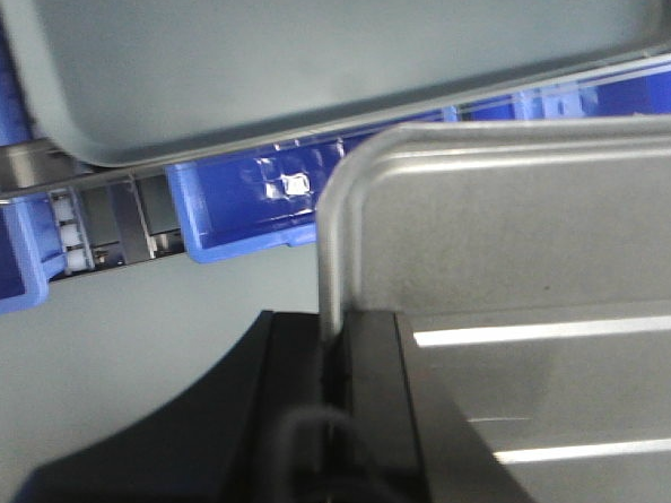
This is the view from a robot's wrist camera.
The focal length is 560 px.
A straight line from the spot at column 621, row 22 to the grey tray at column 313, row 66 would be 15.7 cm long.
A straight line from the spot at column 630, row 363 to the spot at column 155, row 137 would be 22.1 cm long.
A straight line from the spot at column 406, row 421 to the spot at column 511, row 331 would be 7.1 cm long.
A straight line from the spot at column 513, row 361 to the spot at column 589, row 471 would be 5.6 cm long.
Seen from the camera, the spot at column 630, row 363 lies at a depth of 15.1 cm.
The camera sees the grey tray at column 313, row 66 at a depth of 27.3 cm.
